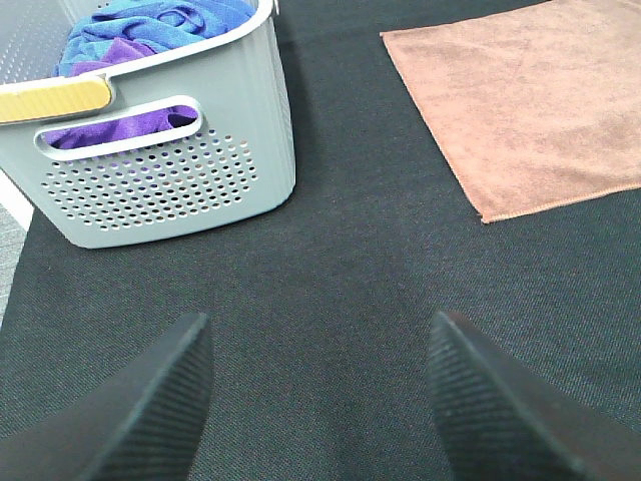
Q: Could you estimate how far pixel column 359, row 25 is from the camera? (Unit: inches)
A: 26.8
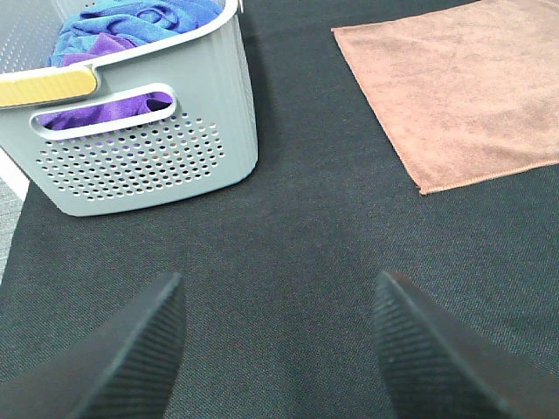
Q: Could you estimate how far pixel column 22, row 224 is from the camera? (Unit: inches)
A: 18.7
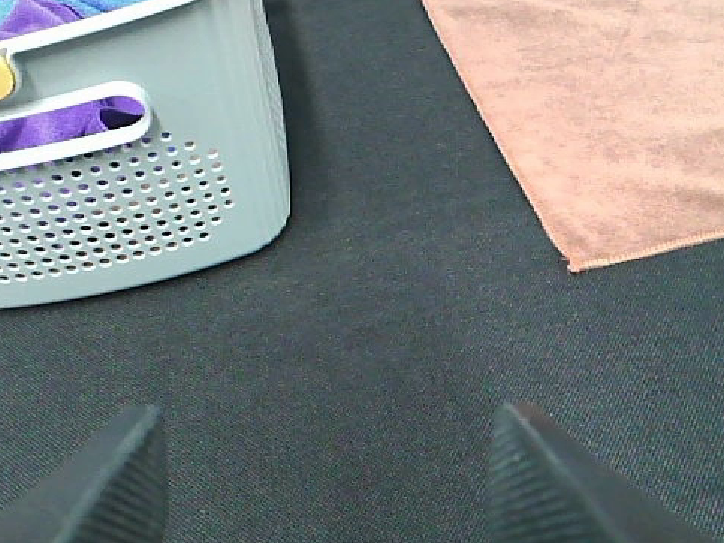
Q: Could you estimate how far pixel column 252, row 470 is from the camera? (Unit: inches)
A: 15.1
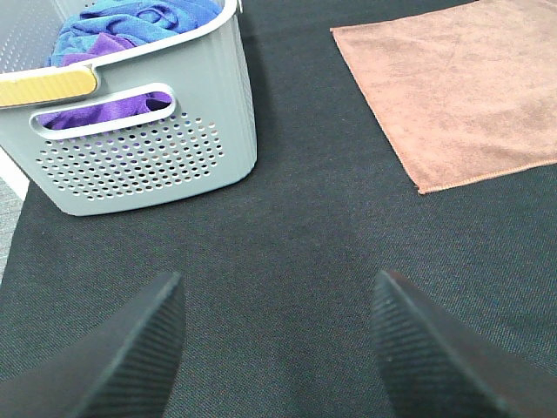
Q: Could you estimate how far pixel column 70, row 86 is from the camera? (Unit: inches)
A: 12.1
